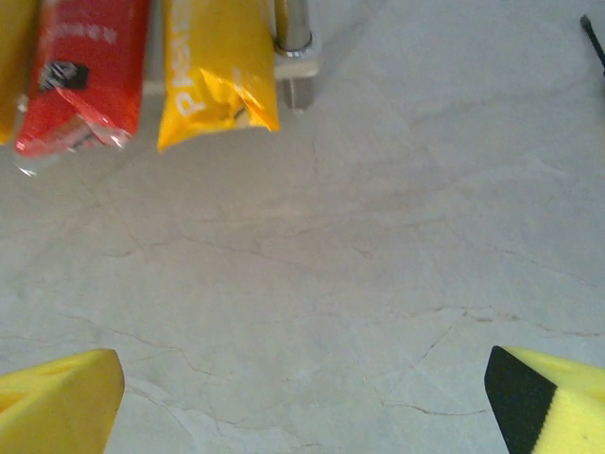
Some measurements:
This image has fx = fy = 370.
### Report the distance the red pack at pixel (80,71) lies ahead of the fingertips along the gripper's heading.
17.2cm

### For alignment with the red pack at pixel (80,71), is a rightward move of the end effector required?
no

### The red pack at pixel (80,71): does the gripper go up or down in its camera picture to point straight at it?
up

